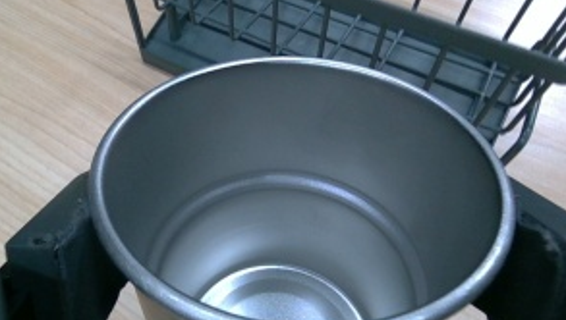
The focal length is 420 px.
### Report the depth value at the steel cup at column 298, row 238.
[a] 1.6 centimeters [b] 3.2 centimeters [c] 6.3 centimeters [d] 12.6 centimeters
[d] 12.6 centimeters

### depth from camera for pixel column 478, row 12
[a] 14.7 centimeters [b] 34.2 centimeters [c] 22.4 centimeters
[b] 34.2 centimeters

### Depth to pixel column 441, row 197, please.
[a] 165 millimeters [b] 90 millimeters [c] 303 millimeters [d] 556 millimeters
[b] 90 millimeters

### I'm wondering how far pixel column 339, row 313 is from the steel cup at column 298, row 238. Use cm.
2.4 centimeters.

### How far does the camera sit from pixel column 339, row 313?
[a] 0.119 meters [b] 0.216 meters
[a] 0.119 meters

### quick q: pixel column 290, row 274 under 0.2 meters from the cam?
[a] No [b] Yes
[b] Yes

